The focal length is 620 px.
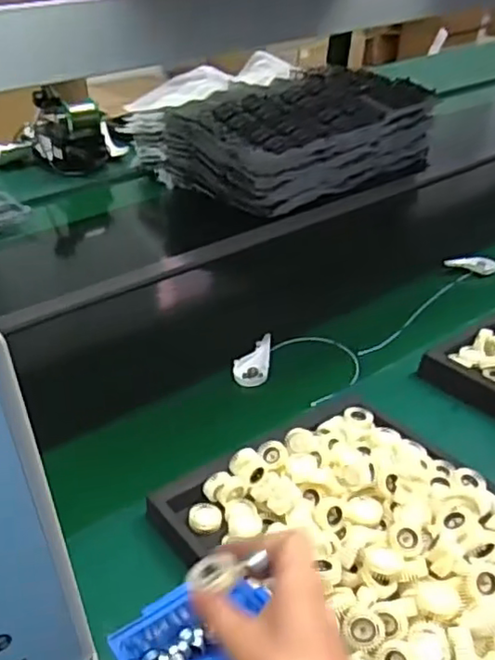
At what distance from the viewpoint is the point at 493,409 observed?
0.804 meters

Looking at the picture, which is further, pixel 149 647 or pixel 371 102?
pixel 371 102

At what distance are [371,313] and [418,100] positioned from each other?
2.125ft

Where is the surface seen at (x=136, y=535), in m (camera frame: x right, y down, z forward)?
(-0.113, 0.210, 0.601)

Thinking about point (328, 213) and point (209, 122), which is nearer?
point (209, 122)

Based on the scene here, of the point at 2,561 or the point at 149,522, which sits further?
the point at 149,522

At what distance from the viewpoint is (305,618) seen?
13.37 inches

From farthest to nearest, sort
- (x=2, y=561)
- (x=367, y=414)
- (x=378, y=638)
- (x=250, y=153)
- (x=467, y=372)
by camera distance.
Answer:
(x=250, y=153)
(x=467, y=372)
(x=367, y=414)
(x=378, y=638)
(x=2, y=561)

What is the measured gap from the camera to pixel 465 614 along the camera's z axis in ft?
1.579

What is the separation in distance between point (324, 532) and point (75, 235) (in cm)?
122.5

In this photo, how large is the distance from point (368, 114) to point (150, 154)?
0.465 m

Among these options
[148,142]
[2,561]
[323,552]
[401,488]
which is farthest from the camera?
[148,142]

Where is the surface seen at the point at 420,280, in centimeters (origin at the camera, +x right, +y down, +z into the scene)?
(29.9, -7.5, 119.0)

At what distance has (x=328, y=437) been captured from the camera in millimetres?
673

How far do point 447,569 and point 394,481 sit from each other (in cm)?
11.0

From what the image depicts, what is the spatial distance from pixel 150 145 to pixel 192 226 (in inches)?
7.45

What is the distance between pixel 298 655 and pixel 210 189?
1.111 m

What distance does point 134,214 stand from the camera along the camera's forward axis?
1526 mm

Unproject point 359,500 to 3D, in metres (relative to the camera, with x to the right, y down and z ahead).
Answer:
(0.107, 0.165, 0.593)

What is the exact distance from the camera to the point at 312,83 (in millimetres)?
1535

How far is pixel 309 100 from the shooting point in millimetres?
1448

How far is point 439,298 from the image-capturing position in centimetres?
103.9

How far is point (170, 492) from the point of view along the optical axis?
1.955 feet
